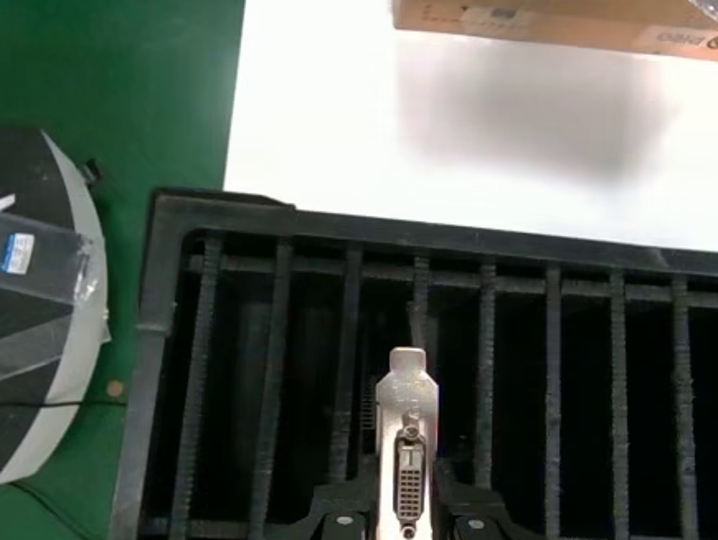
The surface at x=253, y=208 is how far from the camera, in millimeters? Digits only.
345

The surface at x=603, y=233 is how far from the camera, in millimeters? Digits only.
519

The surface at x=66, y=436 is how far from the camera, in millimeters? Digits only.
1078

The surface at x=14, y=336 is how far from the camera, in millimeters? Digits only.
876

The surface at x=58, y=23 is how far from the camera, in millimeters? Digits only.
1237

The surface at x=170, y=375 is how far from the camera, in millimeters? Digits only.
342

